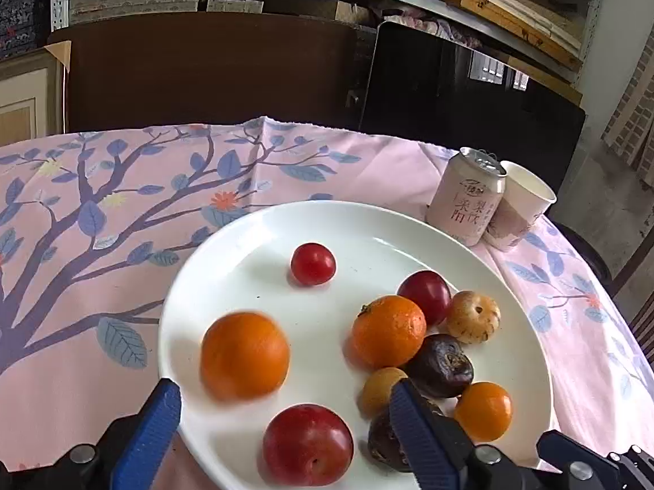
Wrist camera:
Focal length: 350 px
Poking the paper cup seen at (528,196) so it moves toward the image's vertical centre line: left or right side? Right
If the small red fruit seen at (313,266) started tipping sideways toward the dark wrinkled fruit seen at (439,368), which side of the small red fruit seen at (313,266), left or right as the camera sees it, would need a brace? Right
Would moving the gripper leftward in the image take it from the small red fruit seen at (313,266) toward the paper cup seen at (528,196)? No
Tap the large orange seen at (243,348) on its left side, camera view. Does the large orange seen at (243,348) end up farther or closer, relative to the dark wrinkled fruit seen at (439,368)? Closer
